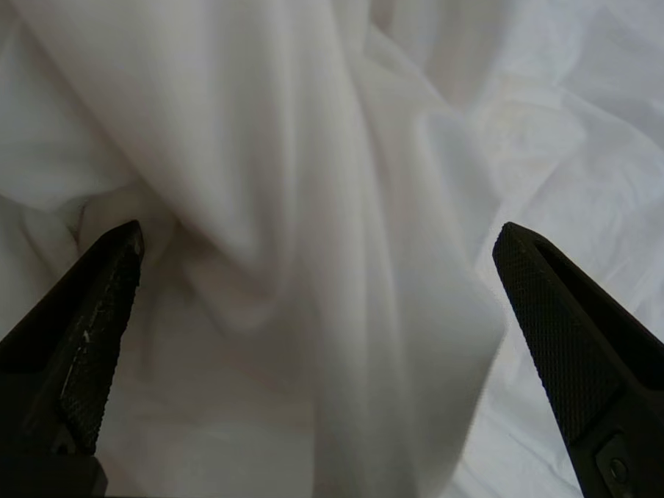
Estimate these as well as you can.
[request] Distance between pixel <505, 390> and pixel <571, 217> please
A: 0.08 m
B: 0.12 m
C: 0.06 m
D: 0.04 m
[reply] A: 0.08 m
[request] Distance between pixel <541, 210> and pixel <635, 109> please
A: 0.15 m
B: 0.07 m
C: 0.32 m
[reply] B: 0.07 m
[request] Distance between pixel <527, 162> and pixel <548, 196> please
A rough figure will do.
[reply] 0.02 m
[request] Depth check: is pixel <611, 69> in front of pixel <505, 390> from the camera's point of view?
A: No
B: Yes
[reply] A: No
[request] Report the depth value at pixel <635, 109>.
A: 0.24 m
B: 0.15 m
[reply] A: 0.24 m
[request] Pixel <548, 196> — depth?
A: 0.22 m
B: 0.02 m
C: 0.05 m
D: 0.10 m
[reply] A: 0.22 m
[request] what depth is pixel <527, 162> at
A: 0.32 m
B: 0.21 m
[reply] B: 0.21 m
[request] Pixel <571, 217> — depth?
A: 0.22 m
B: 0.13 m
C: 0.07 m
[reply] A: 0.22 m
